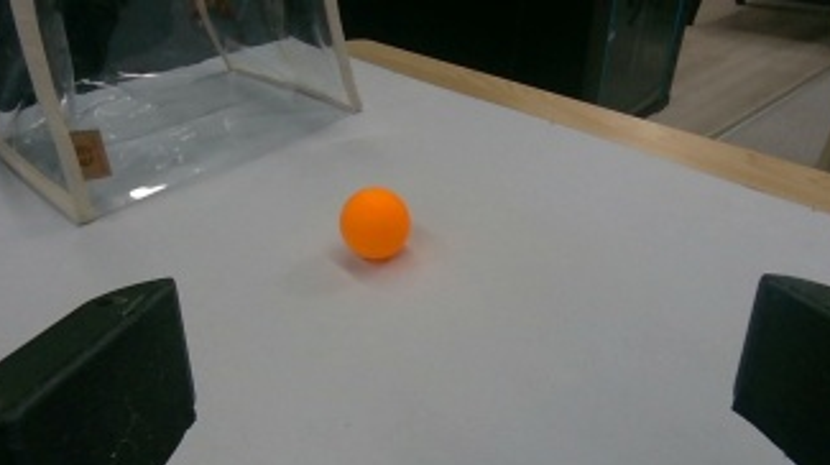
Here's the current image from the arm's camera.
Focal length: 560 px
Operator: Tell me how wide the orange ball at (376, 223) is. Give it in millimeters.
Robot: 38 mm
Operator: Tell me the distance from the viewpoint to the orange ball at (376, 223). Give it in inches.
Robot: 12 in
